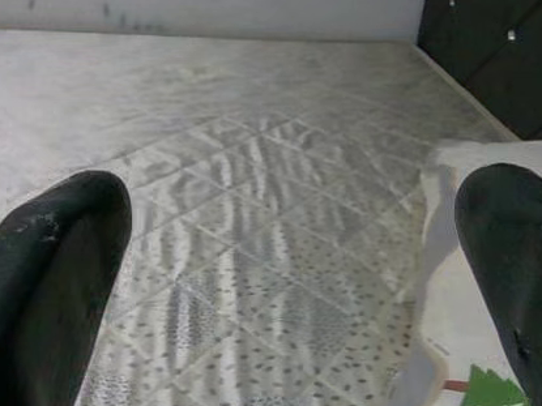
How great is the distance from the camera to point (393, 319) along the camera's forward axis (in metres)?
0.604

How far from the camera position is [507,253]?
87 mm

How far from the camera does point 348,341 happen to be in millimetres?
571

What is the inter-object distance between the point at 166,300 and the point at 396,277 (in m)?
0.276

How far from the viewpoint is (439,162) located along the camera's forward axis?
28.08 inches

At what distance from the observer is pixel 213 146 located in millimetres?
878

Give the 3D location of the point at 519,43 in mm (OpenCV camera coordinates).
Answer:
(457, -294, 970)

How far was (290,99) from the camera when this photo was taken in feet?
3.435

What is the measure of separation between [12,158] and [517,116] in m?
0.873

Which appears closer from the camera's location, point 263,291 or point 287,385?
point 287,385

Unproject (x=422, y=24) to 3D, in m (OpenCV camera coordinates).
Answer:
(0.386, -0.458, 1.342)

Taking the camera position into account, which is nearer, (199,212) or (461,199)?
(461,199)

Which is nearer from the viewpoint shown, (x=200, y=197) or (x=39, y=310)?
(x=39, y=310)

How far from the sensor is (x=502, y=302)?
9.0cm

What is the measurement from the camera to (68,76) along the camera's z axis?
1.058 m

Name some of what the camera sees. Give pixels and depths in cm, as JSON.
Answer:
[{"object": "pillow", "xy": [466, 377], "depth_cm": 40.3}]

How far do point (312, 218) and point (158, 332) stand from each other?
0.905ft
